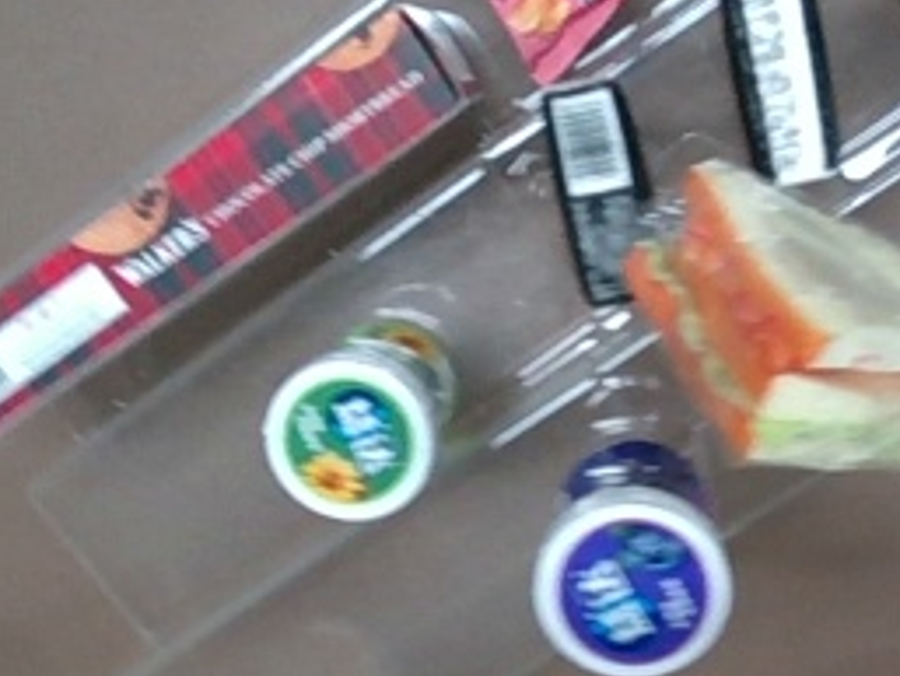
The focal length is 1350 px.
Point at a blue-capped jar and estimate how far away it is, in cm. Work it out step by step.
Location: (628, 576)
Edges: (533, 593), (715, 533)
Apparent size = √((715 - 533)² + (593 - 533)²) = 192 px
True size ≈ 5.5 cm
Distance = focal length × true size / apparent size = 1350 × 5.5 / 192 = 38.7 cm
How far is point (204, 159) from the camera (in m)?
0.48
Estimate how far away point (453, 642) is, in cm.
64.3
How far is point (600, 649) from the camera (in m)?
0.39
